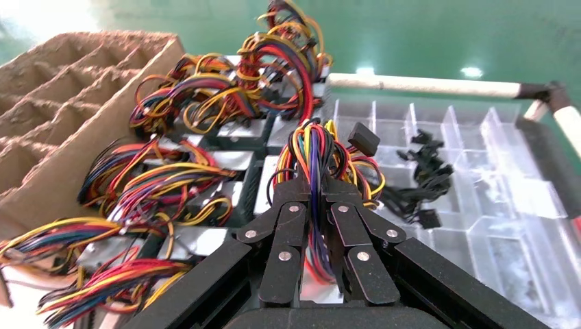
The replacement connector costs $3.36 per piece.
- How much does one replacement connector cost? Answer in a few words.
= $3.36 per piece
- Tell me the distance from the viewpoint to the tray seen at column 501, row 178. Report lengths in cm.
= 48.8
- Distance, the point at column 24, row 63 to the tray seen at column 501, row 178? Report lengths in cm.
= 85.3
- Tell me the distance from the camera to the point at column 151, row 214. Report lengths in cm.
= 30.3
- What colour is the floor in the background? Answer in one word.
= Green
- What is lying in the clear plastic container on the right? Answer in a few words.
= A bundle of black cable
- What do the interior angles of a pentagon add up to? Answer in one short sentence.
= The interior angles of a pentagon add up to 540 degrees.
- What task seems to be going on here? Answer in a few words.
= Picking up and sorting bundled cables
